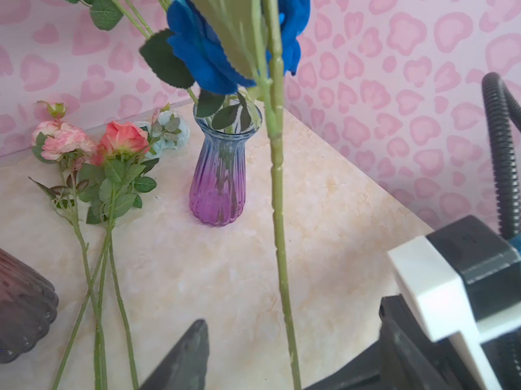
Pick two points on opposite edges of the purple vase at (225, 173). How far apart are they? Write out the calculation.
True size ≈ 8.3 cm
Edge pixels: (195, 170), (245, 176)
Apparent size = √((245 - 195)² + (176 - 170)²) = 50 px
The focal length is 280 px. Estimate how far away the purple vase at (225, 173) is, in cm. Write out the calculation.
Distance from the camera = focal length × true size / apparent size = 280 × 8.3 / 50 = 46.5 cm
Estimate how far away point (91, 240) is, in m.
0.462
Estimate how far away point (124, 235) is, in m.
0.482
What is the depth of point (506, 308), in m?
0.122
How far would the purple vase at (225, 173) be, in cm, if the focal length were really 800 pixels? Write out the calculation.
Distance from the camera = focal length × true size / apparent size = 800 × 8.3 / 50 = 132.8 cm
